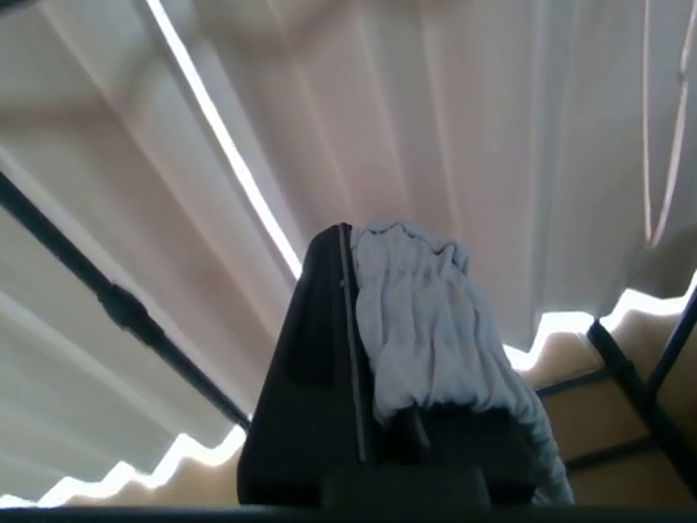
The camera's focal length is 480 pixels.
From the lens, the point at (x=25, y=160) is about 50.3 cm away.
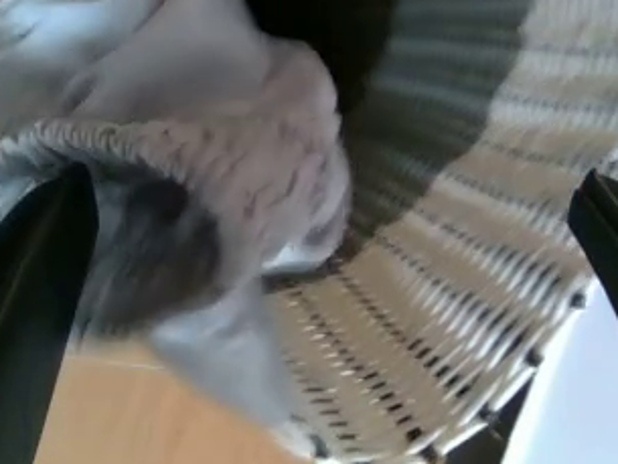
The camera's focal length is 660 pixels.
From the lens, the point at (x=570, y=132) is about 41.2 cm away.
